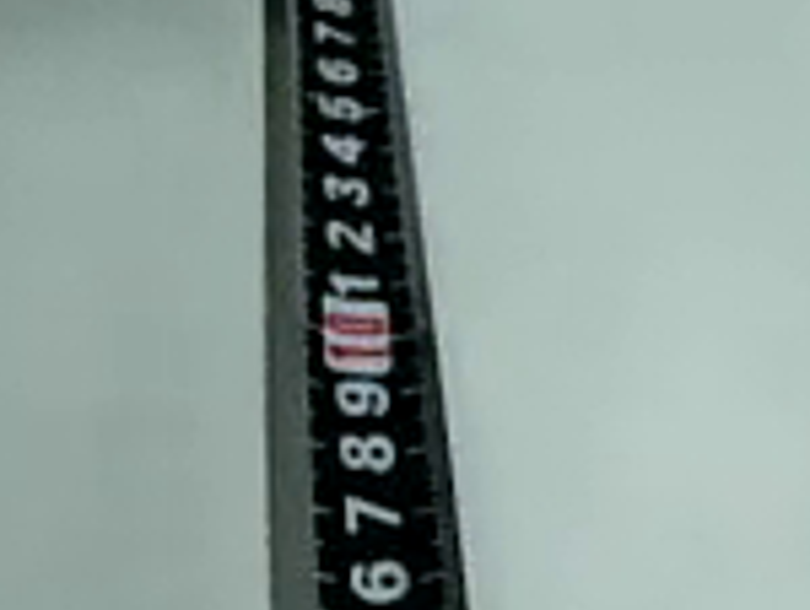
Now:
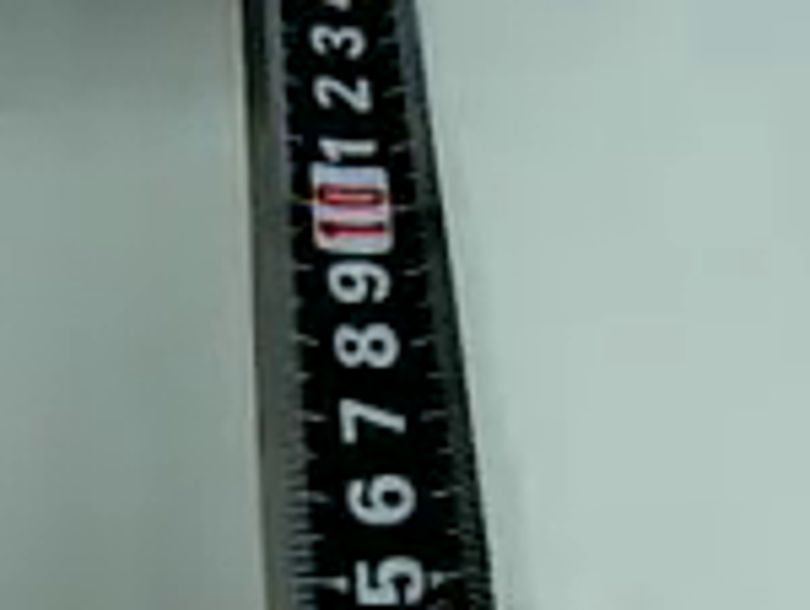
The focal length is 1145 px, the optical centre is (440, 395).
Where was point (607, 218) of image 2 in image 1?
[543, 82]
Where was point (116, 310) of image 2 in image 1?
[173, 130]
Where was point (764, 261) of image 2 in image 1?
[660, 111]
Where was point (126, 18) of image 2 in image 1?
out of view
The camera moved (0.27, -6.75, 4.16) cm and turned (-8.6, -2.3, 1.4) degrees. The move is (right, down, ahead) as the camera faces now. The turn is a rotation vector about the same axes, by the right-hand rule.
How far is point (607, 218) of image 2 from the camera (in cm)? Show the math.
In image 1: (543, 82)
Lens distortion: too large to triangulate
Depth by eye ≈ 16.2 cm
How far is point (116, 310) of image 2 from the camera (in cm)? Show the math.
In image 1: (173, 130)
Lens distortion: too large to triangulate
Depth by eye ≈ 15.9 cm
